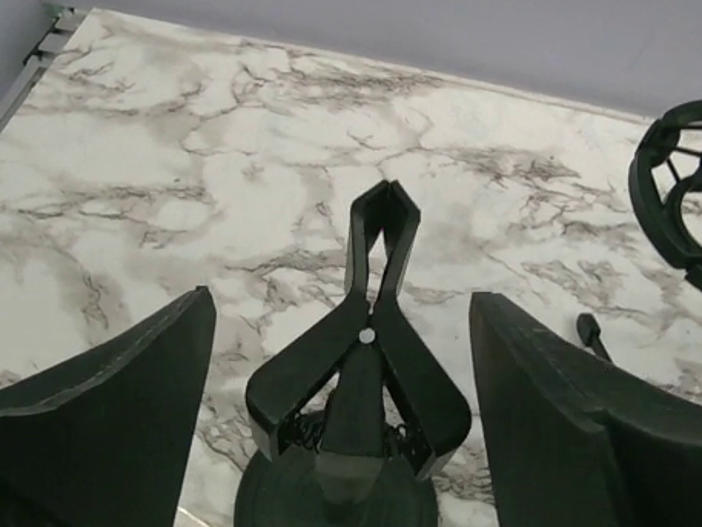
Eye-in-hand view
How far are the spot at pixel column 205, row 222 and the empty clip stand located at column 357, row 372 from each other?
It comes to 30.5 cm.
quick q: the spot at pixel column 337, row 45 under 30 cm from the cam? (yes/no)
No.
What distance is the empty clip stand located at column 357, row 372 from the camera at?
Estimated at 14.1 cm.
Is the spot at pixel column 659, row 423 farther from the camera than the spot at pixel column 578, row 272, or is it the other way around?
the spot at pixel column 578, row 272
The spot at pixel column 277, row 215 — depth?
It's roughly 42.8 cm from the lens.
